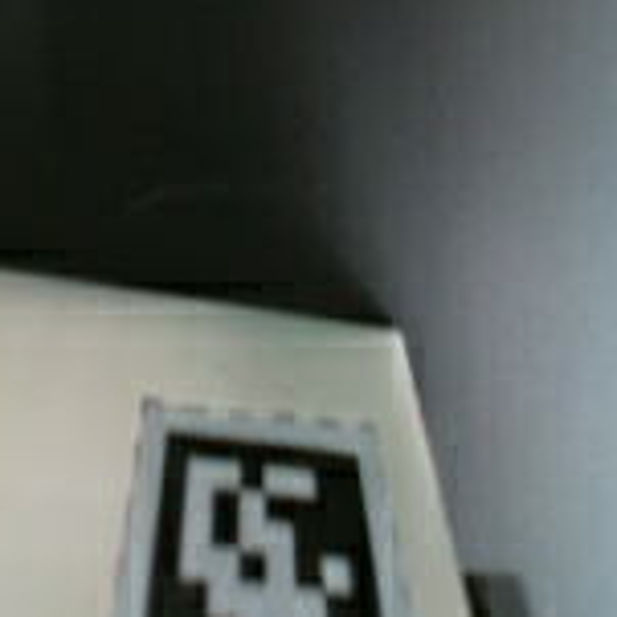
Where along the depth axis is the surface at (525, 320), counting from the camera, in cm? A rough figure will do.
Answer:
9 cm.
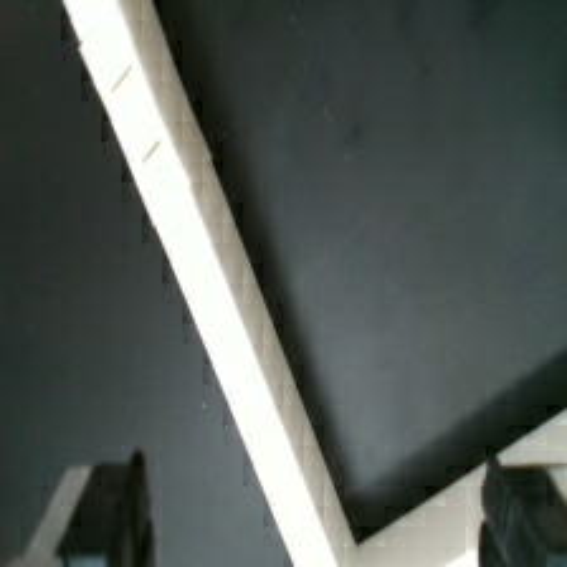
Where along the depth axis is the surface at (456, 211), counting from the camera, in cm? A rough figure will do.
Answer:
19 cm.
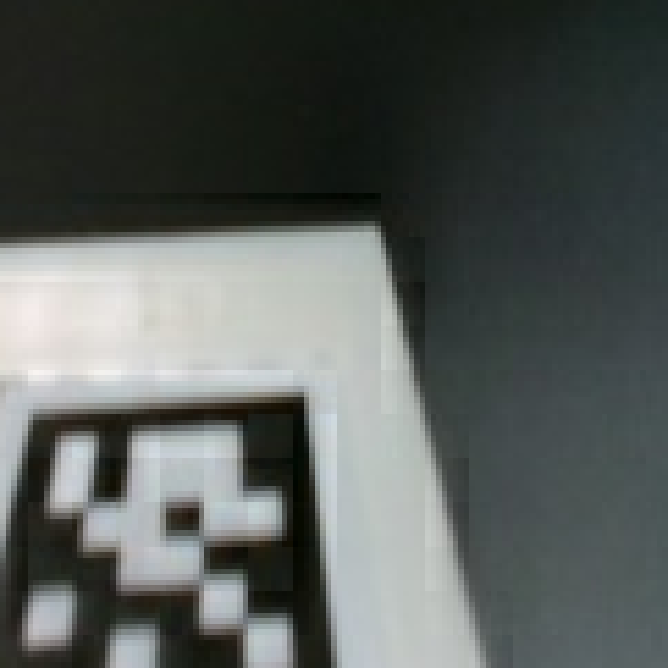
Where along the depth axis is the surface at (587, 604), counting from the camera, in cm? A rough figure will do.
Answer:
12 cm.
